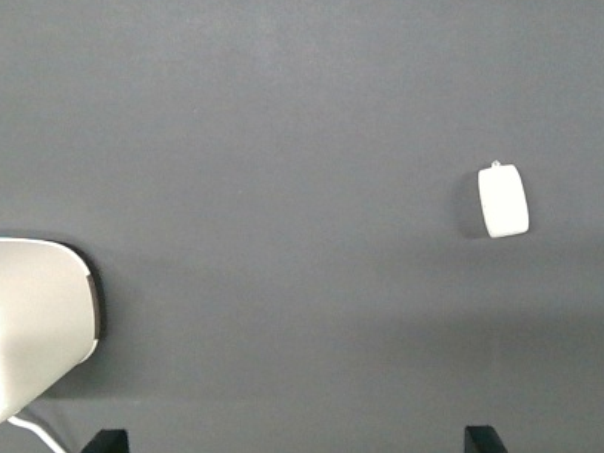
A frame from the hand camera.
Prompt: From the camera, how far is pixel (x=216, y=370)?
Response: 0.600 m.

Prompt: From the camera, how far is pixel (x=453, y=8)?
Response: 0.494 m.

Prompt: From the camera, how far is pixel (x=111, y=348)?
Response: 0.613 m.

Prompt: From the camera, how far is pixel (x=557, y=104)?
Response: 0.496 m.

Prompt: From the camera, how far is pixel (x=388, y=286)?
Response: 0.554 m.

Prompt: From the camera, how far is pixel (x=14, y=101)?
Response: 0.572 m.

